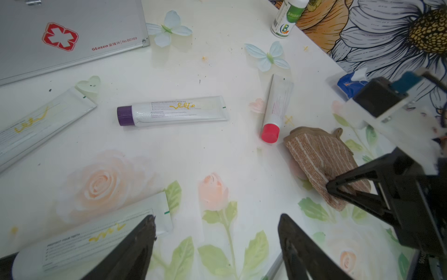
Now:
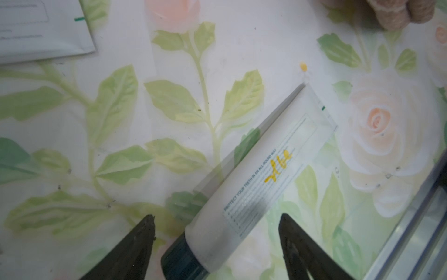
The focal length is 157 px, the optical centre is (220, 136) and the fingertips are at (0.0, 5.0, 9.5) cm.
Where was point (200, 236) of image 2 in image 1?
out of view
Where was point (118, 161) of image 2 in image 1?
out of view
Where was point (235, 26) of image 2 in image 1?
[249, 201]
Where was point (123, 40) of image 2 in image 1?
[187, 219]
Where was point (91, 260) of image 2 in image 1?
out of view
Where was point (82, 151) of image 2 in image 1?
out of view
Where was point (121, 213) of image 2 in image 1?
out of view
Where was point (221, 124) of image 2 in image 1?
[243, 274]
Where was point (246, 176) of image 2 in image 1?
out of view
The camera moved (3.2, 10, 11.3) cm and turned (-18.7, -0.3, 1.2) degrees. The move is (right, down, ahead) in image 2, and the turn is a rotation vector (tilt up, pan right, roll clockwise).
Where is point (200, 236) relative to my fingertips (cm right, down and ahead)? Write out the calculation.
Same point in image 1: out of view, so can't triangulate
Estimated depth ≈ 10.6 cm
Right of the camera ≈ -1.3 cm
Down from the camera ≈ 6.3 cm
From the fingertips = (right, down, depth) − fingertips = (-1.3, 6.3, 10.6) − (0.0, 5.0, 9.5) = (-1.3, 1.3, 1.1) cm
Between the fingers? maybe
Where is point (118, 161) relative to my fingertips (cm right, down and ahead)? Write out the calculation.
Same point in image 1: out of view, so can't triangulate
Estimated depth ≈ 11.1 cm
Right of the camera ≈ -7.2 cm
Down from the camera ≈ 1.6 cm
From the fingertips = (right, down, depth) − fingertips = (-7.2, 1.6, 11.1) − (0.0, 5.0, 9.5) = (-7.2, -3.4, 1.6) cm
Between the fingers? no
